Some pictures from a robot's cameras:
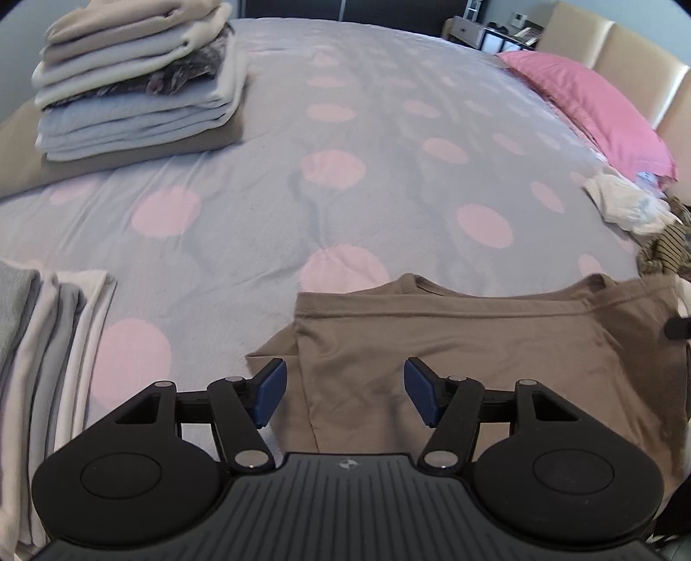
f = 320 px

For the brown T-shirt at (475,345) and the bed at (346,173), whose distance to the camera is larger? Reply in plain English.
When the brown T-shirt at (475,345) and the bed at (346,173) are compared by camera distance, the farther is the bed.

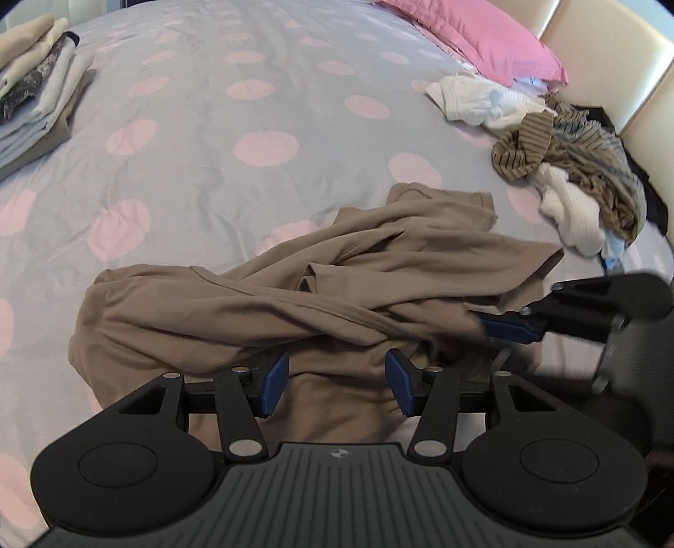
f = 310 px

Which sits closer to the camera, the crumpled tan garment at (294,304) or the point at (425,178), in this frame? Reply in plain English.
Depth-wise, of the crumpled tan garment at (294,304) and the point at (425,178), the nearer is the crumpled tan garment at (294,304).

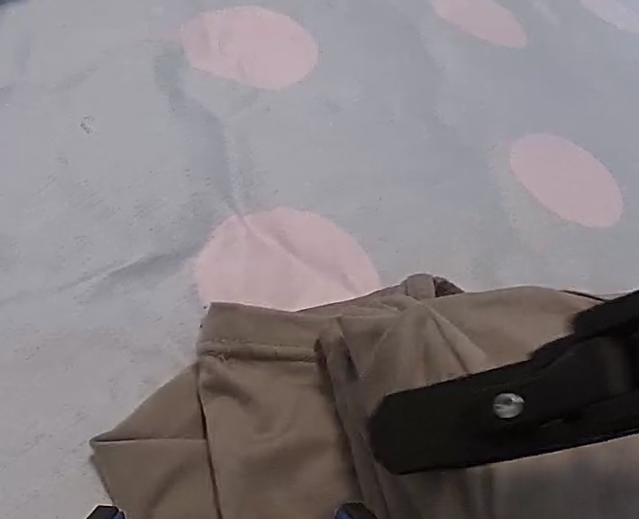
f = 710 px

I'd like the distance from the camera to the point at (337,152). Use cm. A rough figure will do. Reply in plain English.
Along the camera's viewing axis, the point at (337,152) is 32 cm out.

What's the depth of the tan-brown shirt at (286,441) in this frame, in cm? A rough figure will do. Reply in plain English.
The picture puts the tan-brown shirt at (286,441) at a depth of 21 cm.

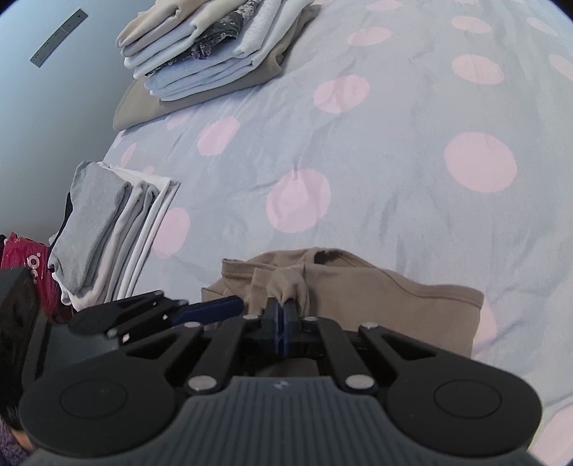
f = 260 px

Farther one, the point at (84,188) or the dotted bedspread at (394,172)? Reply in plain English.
From the camera's viewpoint, the farther of the point at (84,188) and the dotted bedspread at (394,172) is the point at (84,188).

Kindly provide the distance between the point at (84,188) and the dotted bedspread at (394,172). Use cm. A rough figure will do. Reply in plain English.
The estimated distance from the dotted bedspread at (394,172) to the point at (84,188) is 48 cm.

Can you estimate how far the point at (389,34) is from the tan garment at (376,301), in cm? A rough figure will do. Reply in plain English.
The actual distance between the tan garment at (376,301) and the point at (389,34) is close to 39 cm.

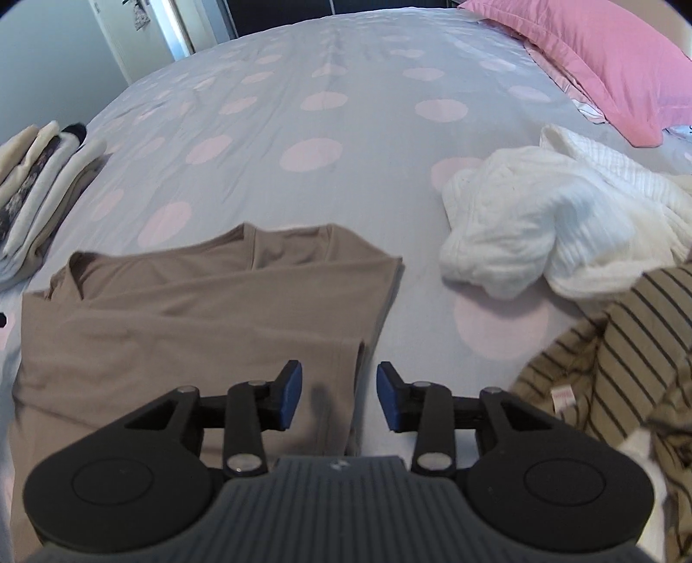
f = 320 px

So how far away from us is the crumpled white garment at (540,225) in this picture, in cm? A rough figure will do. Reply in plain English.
In camera coordinates, the crumpled white garment at (540,225) has a depth of 16 cm.

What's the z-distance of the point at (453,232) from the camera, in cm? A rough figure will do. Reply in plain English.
Looking through the camera, the point at (453,232) is about 22 cm away.

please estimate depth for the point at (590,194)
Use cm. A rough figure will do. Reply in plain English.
The distance from the camera to the point at (590,194) comes out to 15 cm.

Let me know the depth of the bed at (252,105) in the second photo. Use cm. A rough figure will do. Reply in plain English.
Looking through the camera, the bed at (252,105) in the second photo is about 36 cm away.

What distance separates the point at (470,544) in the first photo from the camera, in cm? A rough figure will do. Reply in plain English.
The distance between the lens and the point at (470,544) in the first photo is 4 cm.

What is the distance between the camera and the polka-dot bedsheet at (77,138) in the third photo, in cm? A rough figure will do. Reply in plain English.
The distance from the camera to the polka-dot bedsheet at (77,138) in the third photo is 28 cm.

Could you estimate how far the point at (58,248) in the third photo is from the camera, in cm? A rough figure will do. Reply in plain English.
The camera depth at the point at (58,248) in the third photo is 25 cm.

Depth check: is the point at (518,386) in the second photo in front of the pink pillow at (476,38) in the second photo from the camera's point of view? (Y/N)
Y

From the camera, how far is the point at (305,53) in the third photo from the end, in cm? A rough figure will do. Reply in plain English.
The picture puts the point at (305,53) in the third photo from the end at a depth of 36 cm.

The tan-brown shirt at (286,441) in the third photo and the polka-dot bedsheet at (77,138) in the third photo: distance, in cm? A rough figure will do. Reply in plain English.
The 3D distance between the tan-brown shirt at (286,441) in the third photo and the polka-dot bedsheet at (77,138) in the third photo comes to 16 cm.

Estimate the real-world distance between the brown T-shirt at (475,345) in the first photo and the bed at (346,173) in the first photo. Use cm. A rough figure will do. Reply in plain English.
The brown T-shirt at (475,345) in the first photo and the bed at (346,173) in the first photo sit about 22 cm from each other.

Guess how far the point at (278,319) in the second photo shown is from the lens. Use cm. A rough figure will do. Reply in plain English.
The picture puts the point at (278,319) in the second photo shown at a depth of 17 cm.

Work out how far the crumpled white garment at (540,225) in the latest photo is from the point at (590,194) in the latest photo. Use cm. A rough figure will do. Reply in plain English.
The distance from the crumpled white garment at (540,225) in the latest photo to the point at (590,194) in the latest photo is 4 cm.

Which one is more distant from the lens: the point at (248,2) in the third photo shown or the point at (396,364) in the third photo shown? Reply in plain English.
For the point at (248,2) in the third photo shown versus the point at (396,364) in the third photo shown, the deeper object is the point at (248,2) in the third photo shown.

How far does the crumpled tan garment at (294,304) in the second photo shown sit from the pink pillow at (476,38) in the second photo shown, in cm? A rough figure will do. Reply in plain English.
The estimated distance from the crumpled tan garment at (294,304) in the second photo shown to the pink pillow at (476,38) in the second photo shown is 96 cm.

